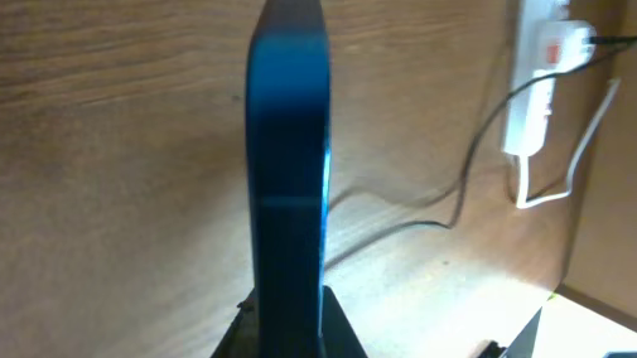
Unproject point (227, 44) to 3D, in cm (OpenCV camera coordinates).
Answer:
(-4.9, -7.2, 21.6)

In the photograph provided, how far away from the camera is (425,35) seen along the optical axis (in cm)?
33.2

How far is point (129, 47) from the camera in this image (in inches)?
7.20

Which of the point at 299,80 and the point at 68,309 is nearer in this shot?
the point at 299,80

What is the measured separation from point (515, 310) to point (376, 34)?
1.963 feet

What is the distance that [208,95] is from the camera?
21.7 cm

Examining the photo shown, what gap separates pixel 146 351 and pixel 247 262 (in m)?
0.076

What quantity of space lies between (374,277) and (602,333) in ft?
2.544

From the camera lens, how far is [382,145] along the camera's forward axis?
332 mm

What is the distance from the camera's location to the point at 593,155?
792 millimetres

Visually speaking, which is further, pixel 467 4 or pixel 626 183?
pixel 626 183

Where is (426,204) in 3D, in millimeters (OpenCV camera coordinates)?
(106, 25, 405)

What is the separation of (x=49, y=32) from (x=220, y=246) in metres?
0.143

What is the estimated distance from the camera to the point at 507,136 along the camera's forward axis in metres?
0.486

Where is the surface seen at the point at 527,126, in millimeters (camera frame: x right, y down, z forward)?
(236, -59, 466)

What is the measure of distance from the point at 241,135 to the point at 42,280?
0.398 ft

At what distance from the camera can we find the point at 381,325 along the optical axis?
407mm

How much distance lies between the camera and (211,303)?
25.5 centimetres

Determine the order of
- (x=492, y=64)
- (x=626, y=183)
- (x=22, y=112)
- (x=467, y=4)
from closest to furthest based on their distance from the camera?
1. (x=22, y=112)
2. (x=467, y=4)
3. (x=492, y=64)
4. (x=626, y=183)

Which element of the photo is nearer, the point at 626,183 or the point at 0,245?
the point at 0,245

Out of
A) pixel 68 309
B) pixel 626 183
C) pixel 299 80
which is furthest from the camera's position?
pixel 626 183

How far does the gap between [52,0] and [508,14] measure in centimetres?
41.3

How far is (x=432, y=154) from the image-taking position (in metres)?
0.386
